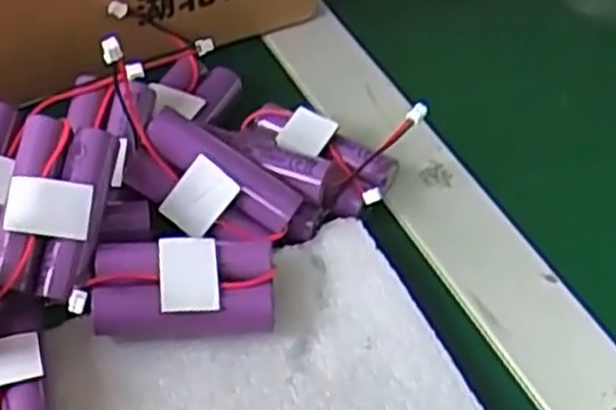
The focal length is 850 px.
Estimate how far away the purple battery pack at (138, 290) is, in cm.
31.2
